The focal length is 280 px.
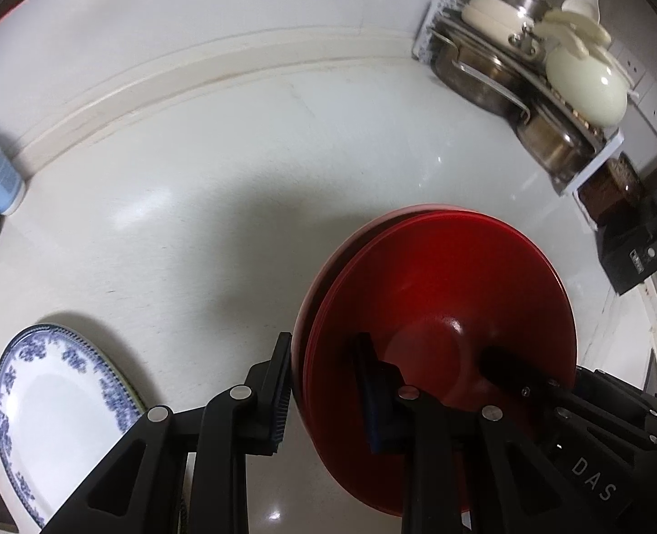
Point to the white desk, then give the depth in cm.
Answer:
(236,152), 23.0 cm

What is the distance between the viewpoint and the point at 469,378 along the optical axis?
0.412 ft

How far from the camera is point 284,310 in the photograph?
180 millimetres

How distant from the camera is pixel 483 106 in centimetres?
35.5

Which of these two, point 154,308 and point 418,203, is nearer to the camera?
point 154,308

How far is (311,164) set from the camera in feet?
0.774

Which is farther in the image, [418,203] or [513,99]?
[513,99]

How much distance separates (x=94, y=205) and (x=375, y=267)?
0.837 ft

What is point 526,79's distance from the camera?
0.273 meters

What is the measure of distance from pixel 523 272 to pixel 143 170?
295 millimetres

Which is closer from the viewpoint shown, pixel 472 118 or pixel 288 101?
pixel 288 101

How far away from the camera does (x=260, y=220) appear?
204 millimetres

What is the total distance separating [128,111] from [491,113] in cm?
54.0

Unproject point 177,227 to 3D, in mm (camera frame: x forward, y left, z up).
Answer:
(191, 116, 30)

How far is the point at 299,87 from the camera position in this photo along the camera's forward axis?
0.291 meters

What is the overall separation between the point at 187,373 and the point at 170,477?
11.8 centimetres

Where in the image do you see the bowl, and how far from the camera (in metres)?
(462, 294), 0.126 metres

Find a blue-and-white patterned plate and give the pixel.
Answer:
(59, 415)

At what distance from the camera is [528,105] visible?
11.78 inches

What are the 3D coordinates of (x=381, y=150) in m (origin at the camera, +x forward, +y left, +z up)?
(0.260, -0.053, 0.117)
